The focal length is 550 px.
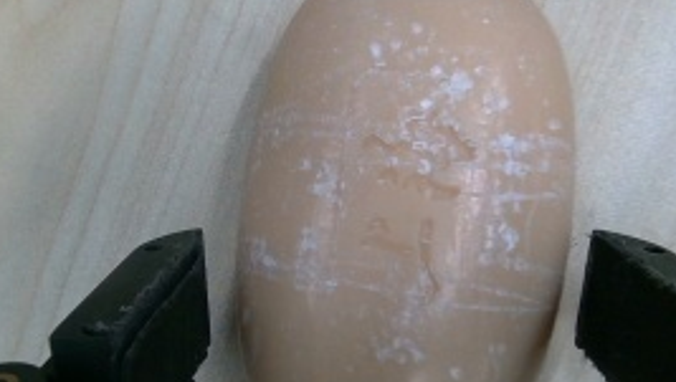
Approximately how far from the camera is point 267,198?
91 mm

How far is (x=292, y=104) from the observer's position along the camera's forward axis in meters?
0.093

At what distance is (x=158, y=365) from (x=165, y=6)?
8.1 cm

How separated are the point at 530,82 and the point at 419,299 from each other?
0.131 ft

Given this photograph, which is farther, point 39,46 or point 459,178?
point 39,46

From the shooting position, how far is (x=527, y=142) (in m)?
0.088

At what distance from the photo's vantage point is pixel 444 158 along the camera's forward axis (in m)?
0.086

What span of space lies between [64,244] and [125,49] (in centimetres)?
4.4

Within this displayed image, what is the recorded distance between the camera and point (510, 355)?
0.086 meters

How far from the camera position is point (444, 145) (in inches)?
3.41

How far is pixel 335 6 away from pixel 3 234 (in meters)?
0.087

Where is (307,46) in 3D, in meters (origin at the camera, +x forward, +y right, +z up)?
(0.081, -0.004, 0.021)

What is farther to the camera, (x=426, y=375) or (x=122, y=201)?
(x=122, y=201)

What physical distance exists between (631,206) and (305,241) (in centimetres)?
7.2

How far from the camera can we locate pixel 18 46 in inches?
4.80

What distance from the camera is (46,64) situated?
12.1 centimetres

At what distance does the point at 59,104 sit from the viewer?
120mm

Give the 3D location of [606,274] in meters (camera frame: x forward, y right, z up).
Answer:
(0.086, 0.043, -0.013)

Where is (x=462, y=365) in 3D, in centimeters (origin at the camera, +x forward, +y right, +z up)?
(8.5, 2.0, -2.8)

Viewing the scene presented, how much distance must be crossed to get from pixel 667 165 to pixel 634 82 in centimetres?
1.9

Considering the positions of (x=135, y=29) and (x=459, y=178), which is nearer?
(x=459, y=178)
